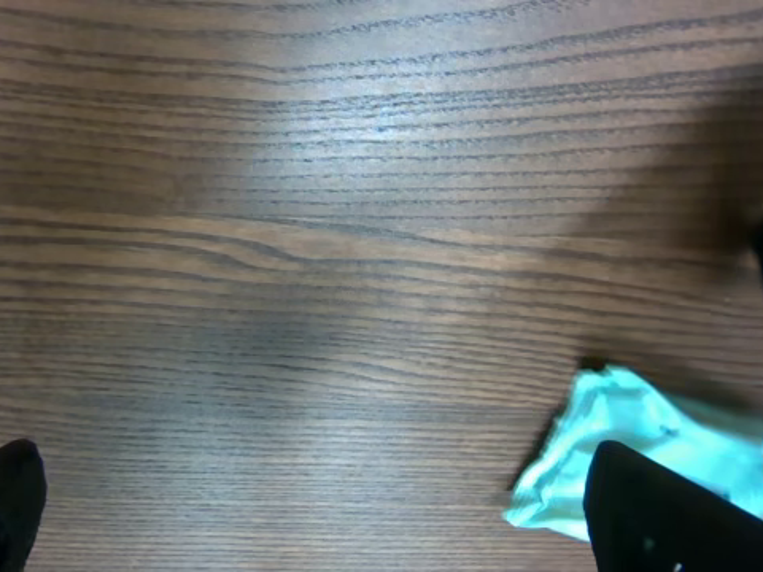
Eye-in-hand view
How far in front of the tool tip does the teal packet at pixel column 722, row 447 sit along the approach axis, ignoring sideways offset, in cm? The teal packet at pixel column 722, row 447 is 11.1 cm ahead.
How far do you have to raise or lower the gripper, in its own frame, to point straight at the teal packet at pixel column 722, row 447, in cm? You'd move 10.0 cm down.
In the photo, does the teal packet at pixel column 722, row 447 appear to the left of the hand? no
